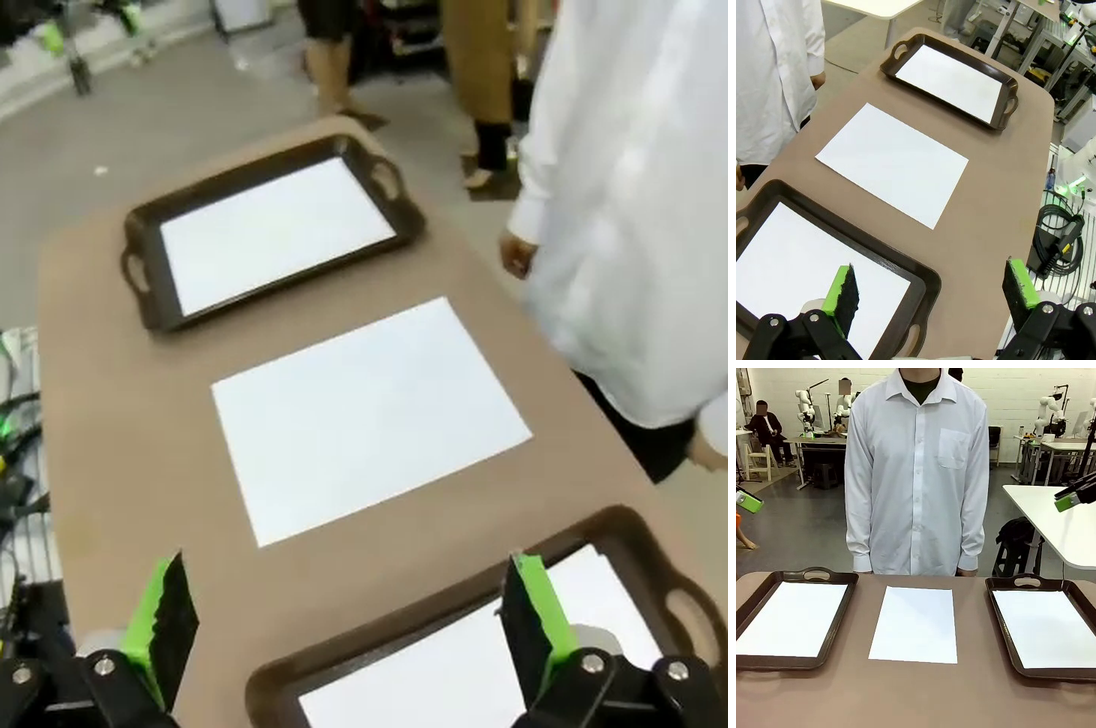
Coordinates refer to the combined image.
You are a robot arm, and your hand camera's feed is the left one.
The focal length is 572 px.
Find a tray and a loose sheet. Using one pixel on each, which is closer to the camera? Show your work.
Tray: at (357, 655), depth: about 46.5 cm
Loose sheet: at (370, 417), depth: about 60.0 cm
Comparison: 46.5 < 60.0
Closer: tray
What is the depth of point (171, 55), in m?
3.427
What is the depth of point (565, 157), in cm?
60.4
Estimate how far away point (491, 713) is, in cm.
42.4
